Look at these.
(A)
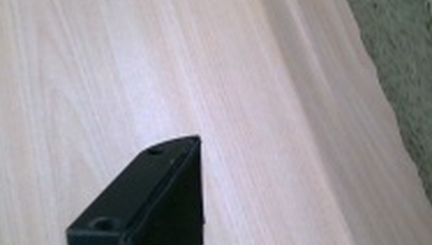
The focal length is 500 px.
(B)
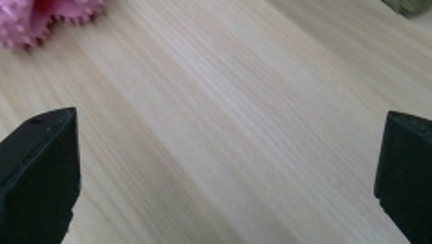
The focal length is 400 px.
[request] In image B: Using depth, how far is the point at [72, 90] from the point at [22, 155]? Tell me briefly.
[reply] roughly 10.4 cm
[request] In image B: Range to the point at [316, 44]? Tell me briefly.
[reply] About 17.9 cm.
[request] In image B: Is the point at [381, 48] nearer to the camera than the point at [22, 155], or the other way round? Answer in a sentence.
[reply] The point at [22, 155] is closer to the camera.
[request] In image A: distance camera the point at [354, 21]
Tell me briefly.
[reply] Estimated at 25.7 cm.
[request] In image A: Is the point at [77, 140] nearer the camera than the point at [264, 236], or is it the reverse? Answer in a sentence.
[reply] The point at [264, 236] is closer.
